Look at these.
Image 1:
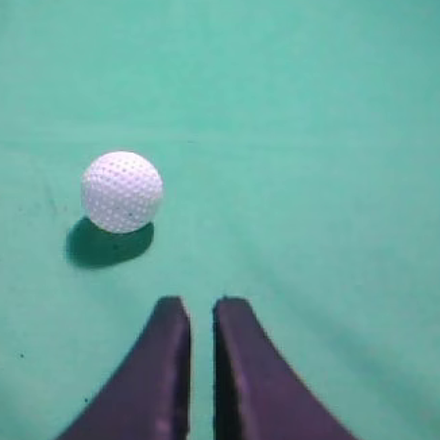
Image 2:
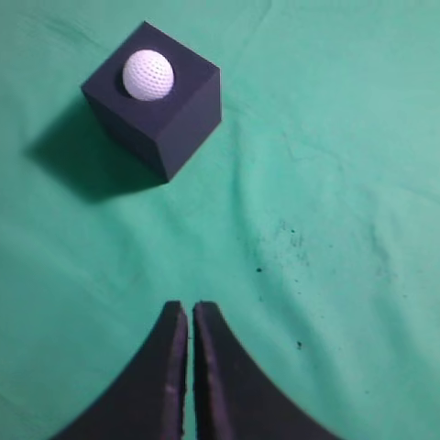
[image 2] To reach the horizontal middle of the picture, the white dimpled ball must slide right.
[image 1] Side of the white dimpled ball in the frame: left.
